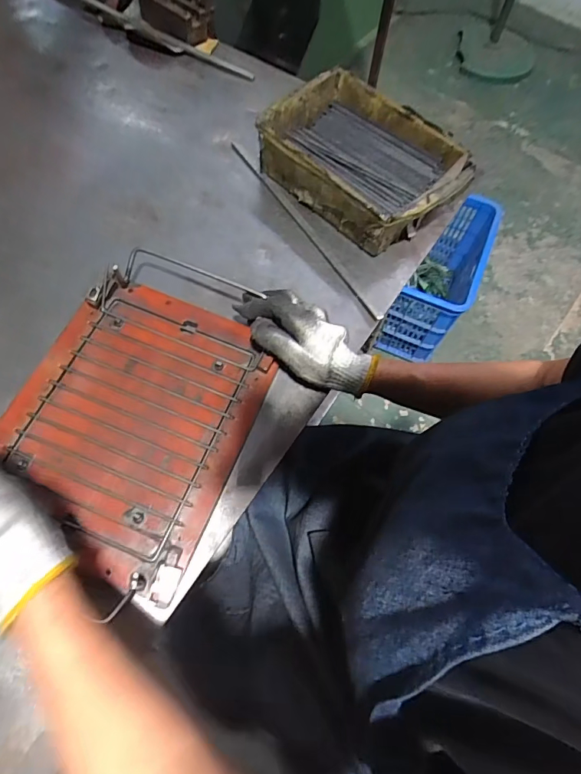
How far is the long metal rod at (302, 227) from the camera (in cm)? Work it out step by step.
Endpoints: (236, 142), (381, 319)
Real size ≈ 31.8 cm
Size in pixels = √((381 − 236)² + (319 − 142)²) = 229 px
Focal length ≈ 430 px
Distance from the camera = focal length × real size ÷ size in pixels = 430 × 31.8 ÷ 229 = 59.7 cm
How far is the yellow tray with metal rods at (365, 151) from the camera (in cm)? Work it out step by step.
Endpoints: (282, 98), (432, 212)
Real size ≈ 26.1 cm
Size in pixels = √((432 − 282)² + (212 − 98)²) = 188 px
Distance from the camera = focal length × real size ÷ size in pixels = 430 × 26.1 ÷ 188 = 59.7 cm
